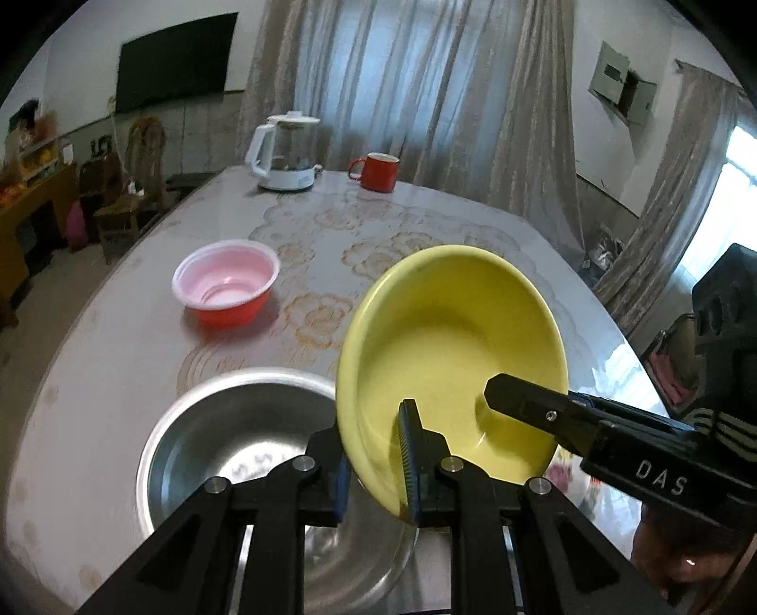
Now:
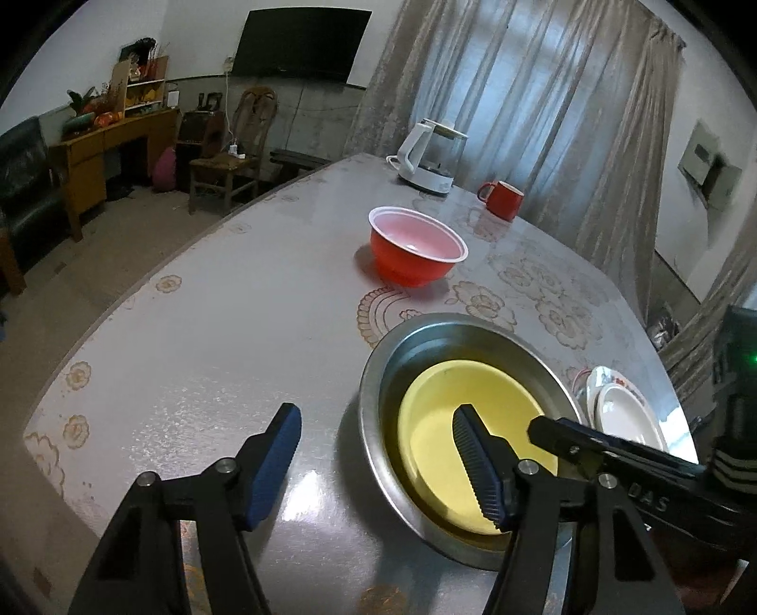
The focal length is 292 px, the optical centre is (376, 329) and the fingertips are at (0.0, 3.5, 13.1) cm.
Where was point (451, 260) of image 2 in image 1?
[257, 293]
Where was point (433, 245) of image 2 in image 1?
[248, 278]
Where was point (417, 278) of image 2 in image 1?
[231, 322]
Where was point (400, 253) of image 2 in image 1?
[197, 310]
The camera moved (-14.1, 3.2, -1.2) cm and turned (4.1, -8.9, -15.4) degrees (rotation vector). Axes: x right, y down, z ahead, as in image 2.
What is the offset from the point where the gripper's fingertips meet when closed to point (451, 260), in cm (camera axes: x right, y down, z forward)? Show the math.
Same point in image 1: (257, 293)
Lens distortion: too large to triangulate
Depth ~ 27.3 cm
Right of the camera ~ 7.3 cm
Down from the camera ~ -6.7 cm
Offset = (right, down, depth) - fingertips = (7.3, -6.7, 27.3) - (0.0, 3.5, 13.1) = (7.3, -10.2, 14.2) cm
Between the fingers? no
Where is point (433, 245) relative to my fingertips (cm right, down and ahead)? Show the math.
Same point in image 1: (248, 278)
Lens distortion: too large to triangulate
Depth ~ 34.9 cm
Right of the camera ~ 7.1 cm
Down from the camera ~ -10.5 cm
Offset = (right, down, depth) - fingertips = (7.1, -10.5, 34.9) - (0.0, 3.5, 13.1) = (7.1, -14.0, 21.8) cm
Between the fingers? no
